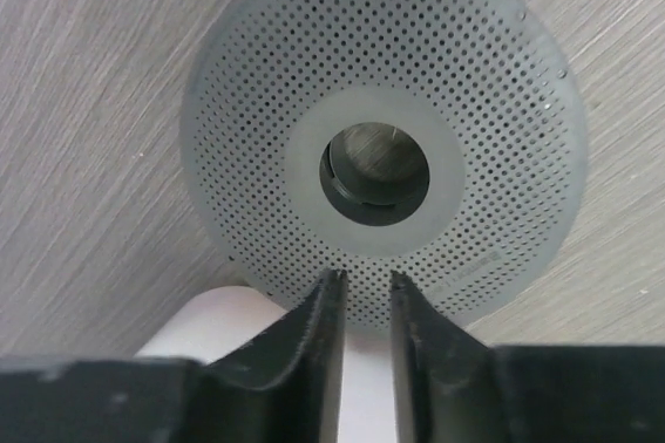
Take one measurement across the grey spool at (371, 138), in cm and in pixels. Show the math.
Physical span ~ 19.3 cm
Endpoints: (183, 154), (584, 122)
Span in the image = sqrt((584 - 183)**2 + (154 - 122)**2) = 402 px
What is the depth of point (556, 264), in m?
0.309
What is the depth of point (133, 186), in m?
0.326
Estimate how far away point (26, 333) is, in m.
0.412
